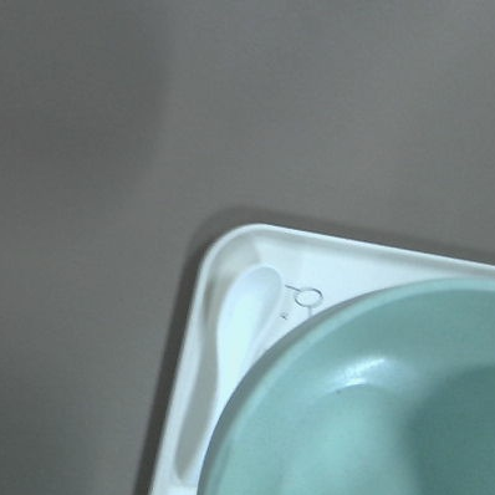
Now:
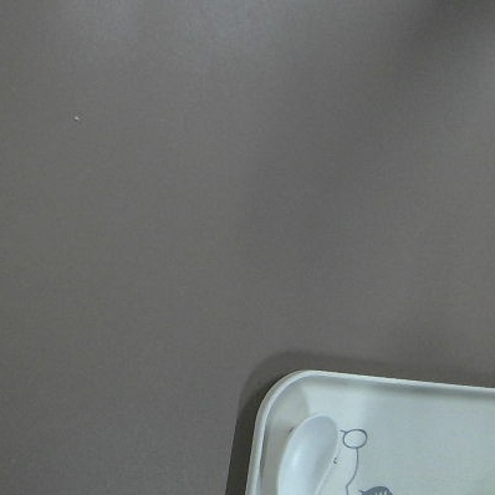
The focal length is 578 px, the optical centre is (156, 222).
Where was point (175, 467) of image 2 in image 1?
[117, 304]
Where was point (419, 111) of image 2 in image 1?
out of view
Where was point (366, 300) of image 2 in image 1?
[329, 162]
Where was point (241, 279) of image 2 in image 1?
[193, 130]
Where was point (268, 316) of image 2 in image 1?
[219, 170]
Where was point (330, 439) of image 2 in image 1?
[272, 291]
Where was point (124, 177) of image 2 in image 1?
[70, 15]
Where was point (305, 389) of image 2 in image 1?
[254, 245]
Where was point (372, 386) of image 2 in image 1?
[328, 248]
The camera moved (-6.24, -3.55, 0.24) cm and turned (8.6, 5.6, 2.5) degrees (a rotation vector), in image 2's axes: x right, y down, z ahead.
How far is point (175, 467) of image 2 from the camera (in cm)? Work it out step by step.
In image 1: (117, 304)
Lens distortion: small
Corrected for the turn = (117, 304) rotated by (-8.6, -5.6, -2.5) degrees = (63, 400)
Disparity in x = 63 - 175 = -112 px
Pixels from centre = 63 - 156 = -93 px
Depth = (focal length × move right - pixels from centre × move ahead) / disparity = (578 × (-6.24) - (-93) × 0.24) / (-112) = (-3606.72 - (-22.32)) / (-112) = -3584.4 / (-112) = 32.0 cm
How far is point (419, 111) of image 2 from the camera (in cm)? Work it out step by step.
In image 1: out of view, so can't triangulate
Depth by eye ≈ 38.8 cm
